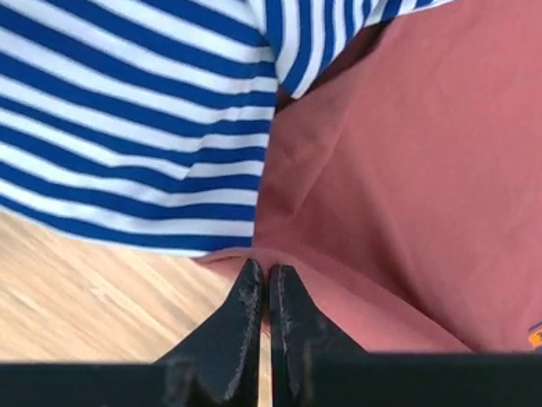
Say the depth of the spot at pixel column 255, row 161. Round it.
About 17 centimeters.
Of the spot at pixel column 87, row 262 and the spot at pixel column 32, row 219, which one is farther from the camera?
The spot at pixel column 87, row 262.
The spot at pixel column 76, row 43 is how far from the camera? Round it.
About 13 centimeters.
What distance separates the spot at pixel column 248, row 337 from the camera? Round it.
About 9 centimeters.
